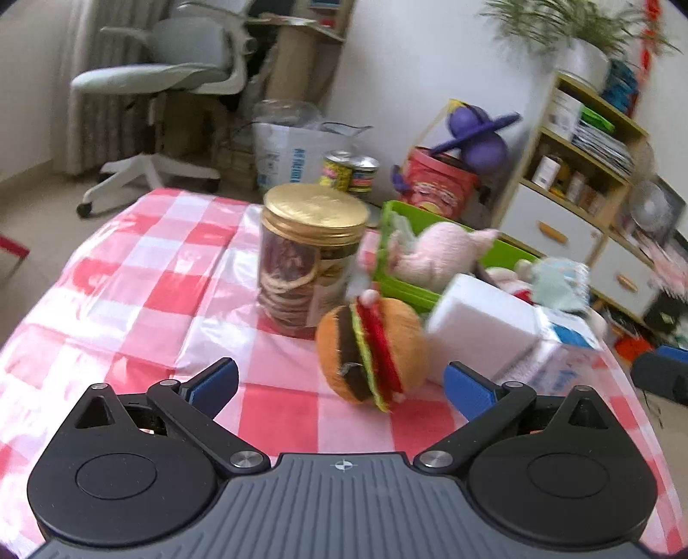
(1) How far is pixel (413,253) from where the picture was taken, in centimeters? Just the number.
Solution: 28.6
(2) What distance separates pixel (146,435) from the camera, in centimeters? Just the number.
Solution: 6.0
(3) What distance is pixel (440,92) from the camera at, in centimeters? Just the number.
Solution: 103.8
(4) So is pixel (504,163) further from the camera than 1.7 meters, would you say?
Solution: nope
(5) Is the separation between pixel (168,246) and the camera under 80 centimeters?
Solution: yep
